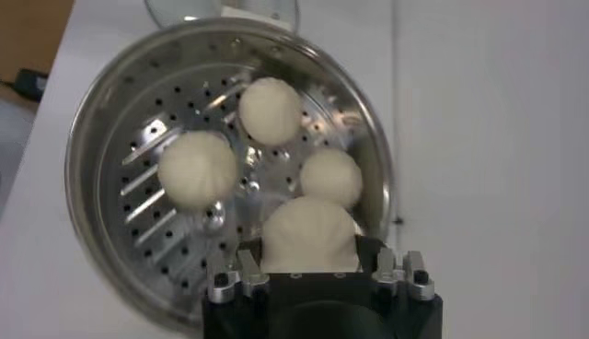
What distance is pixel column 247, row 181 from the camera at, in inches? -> 13.4 inches
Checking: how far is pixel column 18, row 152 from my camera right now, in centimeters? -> 81.0 centimeters
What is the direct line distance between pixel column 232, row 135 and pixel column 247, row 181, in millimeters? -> 56 millimeters
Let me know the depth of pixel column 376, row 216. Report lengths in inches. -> 12.7 inches
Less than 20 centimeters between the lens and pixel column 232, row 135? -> No
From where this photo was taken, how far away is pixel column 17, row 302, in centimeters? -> 35.6 centimeters
